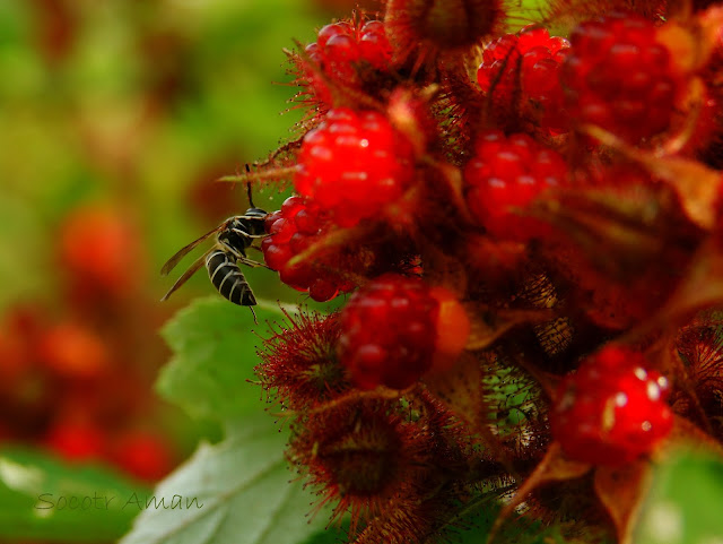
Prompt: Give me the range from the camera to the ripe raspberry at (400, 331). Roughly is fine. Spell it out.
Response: One hundred thirty-four millimetres

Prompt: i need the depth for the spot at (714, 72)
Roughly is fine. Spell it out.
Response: One hundred thirty-three millimetres

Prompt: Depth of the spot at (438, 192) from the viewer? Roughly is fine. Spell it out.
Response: One hundred thirty-seven millimetres

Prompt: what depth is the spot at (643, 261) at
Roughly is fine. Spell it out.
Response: One hundred twenty-three millimetres

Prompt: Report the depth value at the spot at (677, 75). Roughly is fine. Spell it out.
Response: One hundred twenty-nine millimetres

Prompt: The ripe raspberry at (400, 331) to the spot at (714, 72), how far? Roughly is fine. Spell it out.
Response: Thirty-nine millimetres

